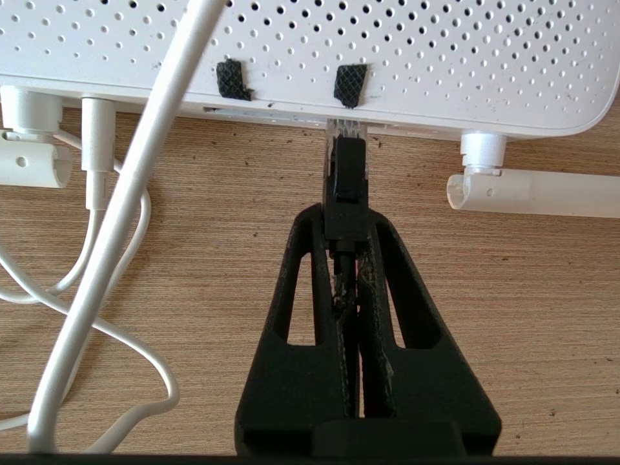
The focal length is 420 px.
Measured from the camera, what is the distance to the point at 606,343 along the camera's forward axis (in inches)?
7.27

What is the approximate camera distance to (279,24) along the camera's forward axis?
0.348 feet

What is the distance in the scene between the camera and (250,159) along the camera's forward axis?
147mm

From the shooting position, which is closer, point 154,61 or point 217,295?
point 154,61

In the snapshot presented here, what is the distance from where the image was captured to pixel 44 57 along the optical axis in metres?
0.099

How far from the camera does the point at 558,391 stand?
0.603ft

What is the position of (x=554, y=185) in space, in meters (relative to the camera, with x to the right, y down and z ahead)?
(0.083, -0.016, 0.139)

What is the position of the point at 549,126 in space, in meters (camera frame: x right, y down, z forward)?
(0.073, -0.032, 0.126)

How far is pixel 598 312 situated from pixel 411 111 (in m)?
0.137

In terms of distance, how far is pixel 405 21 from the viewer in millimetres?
111

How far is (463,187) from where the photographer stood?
5.51 inches

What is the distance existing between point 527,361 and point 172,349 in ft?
0.488

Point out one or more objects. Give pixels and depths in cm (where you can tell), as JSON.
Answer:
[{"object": "ethernet cable", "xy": [346, 128]}, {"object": "router", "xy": [382, 59], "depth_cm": 11.2}]

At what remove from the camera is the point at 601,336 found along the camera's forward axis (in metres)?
0.184

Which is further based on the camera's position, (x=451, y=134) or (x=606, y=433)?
(x=606, y=433)

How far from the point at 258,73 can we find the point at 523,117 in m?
0.079

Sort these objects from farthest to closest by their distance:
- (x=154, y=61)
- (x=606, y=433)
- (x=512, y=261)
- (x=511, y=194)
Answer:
(x=606, y=433) → (x=512, y=261) → (x=511, y=194) → (x=154, y=61)

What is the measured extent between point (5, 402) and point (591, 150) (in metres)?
0.245
